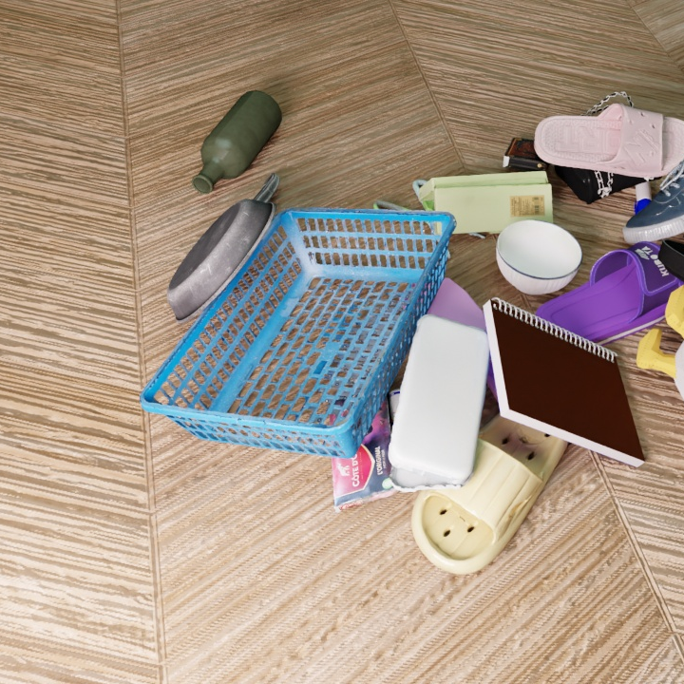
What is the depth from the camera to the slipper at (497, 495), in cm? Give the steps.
Opposite edges: (562, 439), (436, 567)
True size across the view ~ 19.8 cm
Size in pixels = sqrt((562 - 436)**2 + (567 - 439)**2) = 180 px
Focal length ~ 870 px
Distance = focal length * true size / size in pixels = 870 * 19.8 / 180 = 95.7 cm
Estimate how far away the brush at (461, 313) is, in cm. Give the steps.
Opposite edges: (428, 310), (495, 393)
True size across the view ~ 13.3 cm
Size in pixels = sqrt((495 - 428)**2 + (393 - 310)**2) = 107 px
Distance = focal length * true size / size in pixels = 870 * 13.3 / 107 = 108.1 cm
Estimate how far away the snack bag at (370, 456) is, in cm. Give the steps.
Opposite edges: (385, 400), (392, 494)
True size across the view ~ 10.6 cm
Size in pixels = sqrt((392 - 385)**2 + (494 - 400)**2) = 94 px
Distance = focal length * true size / size in pixels = 870 * 10.6 / 94 = 98.1 cm
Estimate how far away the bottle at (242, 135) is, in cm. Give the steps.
Opposite edges: (272, 97), (197, 190)
True size across the view ~ 17.8 cm
Size in pixels = sqrt((272 - 197)**2 + (190 - 97)**2) = 119 px
Distance = focal length * true size / size in pixels = 870 * 17.8 / 119 = 130.1 cm
